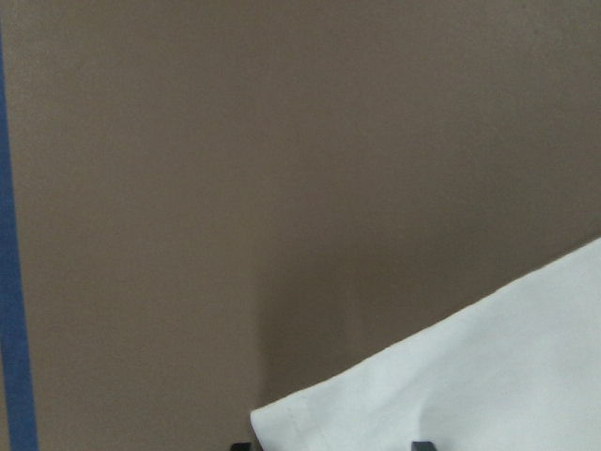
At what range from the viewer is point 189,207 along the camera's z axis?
162mm

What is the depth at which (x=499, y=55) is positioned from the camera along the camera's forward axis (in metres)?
0.167

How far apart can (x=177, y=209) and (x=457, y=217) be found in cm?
10.5

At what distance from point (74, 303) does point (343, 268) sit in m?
0.100

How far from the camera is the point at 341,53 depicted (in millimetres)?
166

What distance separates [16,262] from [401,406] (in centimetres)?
15.1

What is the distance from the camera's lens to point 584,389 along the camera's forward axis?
16.1 cm

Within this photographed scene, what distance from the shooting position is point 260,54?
16.5 centimetres

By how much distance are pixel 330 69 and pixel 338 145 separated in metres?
0.029

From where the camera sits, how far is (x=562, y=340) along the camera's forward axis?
162 mm

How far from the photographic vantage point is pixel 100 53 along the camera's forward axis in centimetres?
16.4

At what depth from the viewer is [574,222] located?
164 millimetres

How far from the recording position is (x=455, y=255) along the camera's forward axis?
16.3 centimetres

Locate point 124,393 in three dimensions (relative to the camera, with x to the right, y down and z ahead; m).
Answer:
(-0.064, 0.060, 0.159)

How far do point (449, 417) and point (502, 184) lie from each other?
8.9 cm

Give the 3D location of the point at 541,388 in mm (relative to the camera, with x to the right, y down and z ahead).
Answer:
(89, 59, 161)

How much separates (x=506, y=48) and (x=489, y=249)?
0.077 meters

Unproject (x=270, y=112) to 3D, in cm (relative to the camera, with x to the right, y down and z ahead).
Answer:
(-1.1, -4.4, 16.4)
